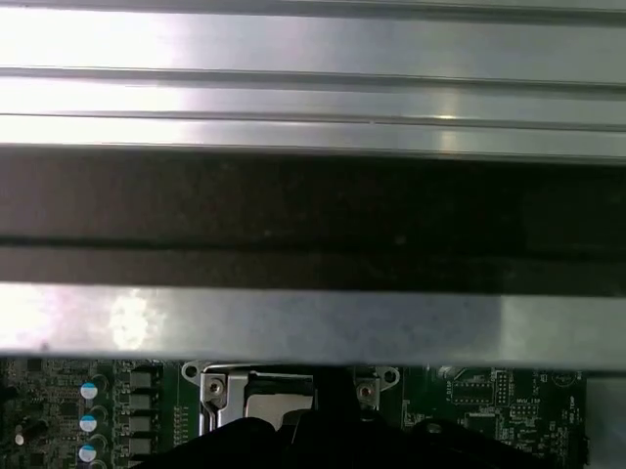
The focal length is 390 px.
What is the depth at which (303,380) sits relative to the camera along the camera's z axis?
179 millimetres

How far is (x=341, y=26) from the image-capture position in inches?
8.08

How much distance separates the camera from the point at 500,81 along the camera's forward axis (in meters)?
0.209

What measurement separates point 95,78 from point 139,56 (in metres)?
0.027

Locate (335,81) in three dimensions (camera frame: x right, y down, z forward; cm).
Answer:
(1.3, -8.5, 20.9)

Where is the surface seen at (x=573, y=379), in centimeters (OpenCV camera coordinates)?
(12.7, 6.8, 18.6)

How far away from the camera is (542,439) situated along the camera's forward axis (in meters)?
0.186

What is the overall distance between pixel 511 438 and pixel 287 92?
0.684 feet

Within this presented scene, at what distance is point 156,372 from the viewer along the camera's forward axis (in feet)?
0.596

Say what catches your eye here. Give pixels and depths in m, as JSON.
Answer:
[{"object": "metal cover", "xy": [273, 405], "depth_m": 0.176}]

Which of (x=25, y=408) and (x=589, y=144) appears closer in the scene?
(x=25, y=408)

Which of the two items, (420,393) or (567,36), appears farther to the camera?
(567,36)

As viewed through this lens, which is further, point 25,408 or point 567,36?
point 567,36

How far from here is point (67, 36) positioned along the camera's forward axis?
0.670ft

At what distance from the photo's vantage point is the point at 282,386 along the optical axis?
17.9cm

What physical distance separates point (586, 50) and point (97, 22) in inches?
10.41

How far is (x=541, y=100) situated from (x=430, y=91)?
0.062 metres

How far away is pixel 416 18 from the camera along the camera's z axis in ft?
0.676
